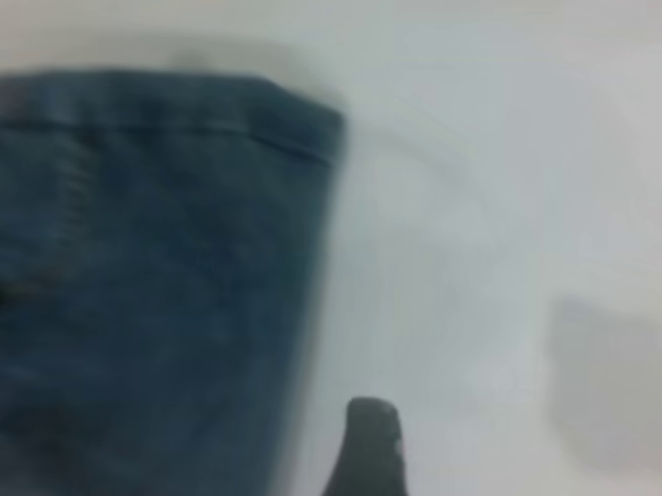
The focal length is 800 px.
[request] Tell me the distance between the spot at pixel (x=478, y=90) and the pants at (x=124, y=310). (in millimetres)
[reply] 167
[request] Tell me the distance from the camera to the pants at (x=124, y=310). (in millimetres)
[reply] 323
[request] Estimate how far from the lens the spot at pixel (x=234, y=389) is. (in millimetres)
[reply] 309
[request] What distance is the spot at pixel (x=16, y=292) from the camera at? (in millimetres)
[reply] 347
